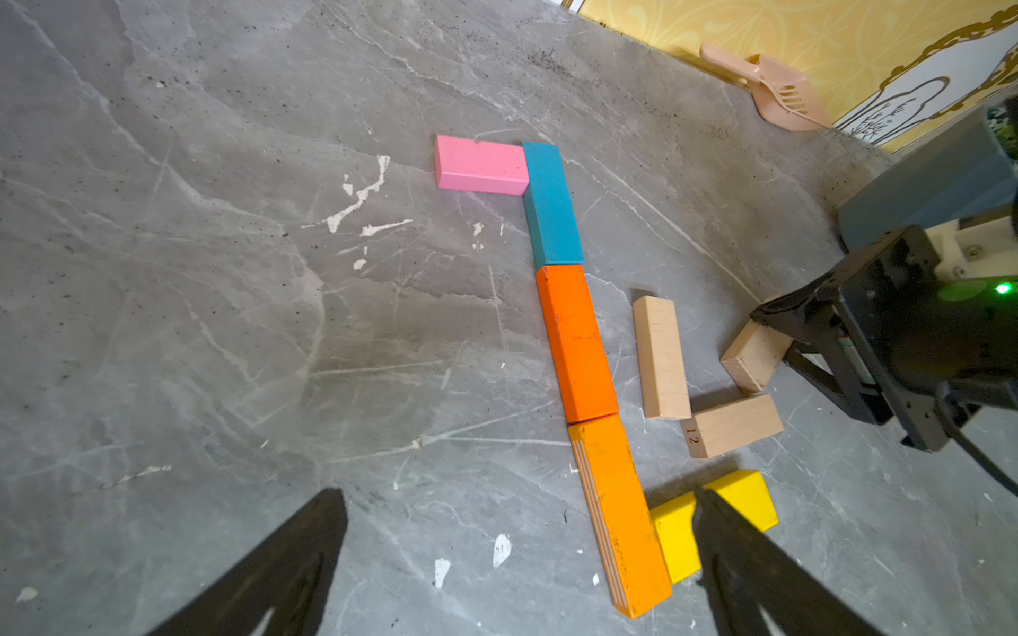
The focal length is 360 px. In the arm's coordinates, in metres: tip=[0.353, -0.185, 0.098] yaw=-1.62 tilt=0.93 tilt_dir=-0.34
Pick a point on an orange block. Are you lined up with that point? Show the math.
Orange block: at (638, 577)
Where the gripper would land if lowered vertically: (446, 491)
Error right in the image ≈ 0.097 m
Error up in the image ≈ -0.037 m
Image right, in the arm's axes = (cos(yaw), sin(yaw)) = (cos(-1.62), sin(-1.62)) = (-0.049, -0.999)
Image up, in the arm's axes = (-sin(yaw), cos(yaw)) = (0.999, -0.049)
Move = error right × image right + error up × image up = 0.097 × (-0.049, -0.999) + (-0.037) × (0.999, -0.049) = (-0.042, -0.095) m
New position = tip + move = (0.353, -0.185) + (-0.042, -0.095) = (0.311, -0.280) m
Distance to move = √((-0.042)² + (-0.095)²) = 0.104 m
Lined up (within 0.02 m)? 0.104 ≥ 0.02, so no
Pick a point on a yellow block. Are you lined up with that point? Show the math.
Yellow block: at (740, 486)
Where the gripper would land if lowered vertically: (446, 491)
Error right in the image ≈ 0.177 m
Error up in the image ≈ 0.000 m
Image right, in the arm's axes = (cos(yaw), sin(yaw)) = (cos(-1.62), sin(-1.62)) = (-0.049, -0.999)
Image up, in the arm's axes = (-sin(yaw), cos(yaw)) = (0.999, -0.049)
Move = error right × image right + error up × image up = 0.177 × (-0.049, -0.999) + 0.000 × (0.999, -0.049) = (-0.009, -0.177) m
New position = tip + move = (0.353, -0.185) + (-0.009, -0.177) = (0.344, -0.362) m
Distance to move = √((-0.009)² + (-0.177)²) = 0.177 m
Lined up (within 0.02 m)? 0.177 ≥ 0.02, so no
